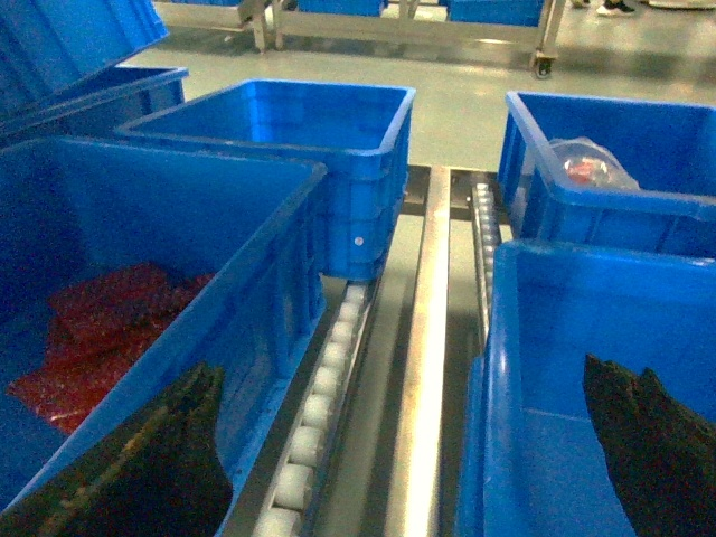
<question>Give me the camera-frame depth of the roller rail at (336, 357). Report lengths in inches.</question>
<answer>18.0 in</answer>
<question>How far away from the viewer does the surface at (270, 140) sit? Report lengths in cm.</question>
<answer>89.5 cm</answer>
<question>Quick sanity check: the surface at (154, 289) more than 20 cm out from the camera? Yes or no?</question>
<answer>yes</answer>
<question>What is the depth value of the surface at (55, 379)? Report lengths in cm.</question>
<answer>37.5 cm</answer>
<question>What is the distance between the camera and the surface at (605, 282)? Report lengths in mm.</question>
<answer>316 mm</answer>
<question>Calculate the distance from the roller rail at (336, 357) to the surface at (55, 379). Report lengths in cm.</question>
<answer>24.4 cm</answer>
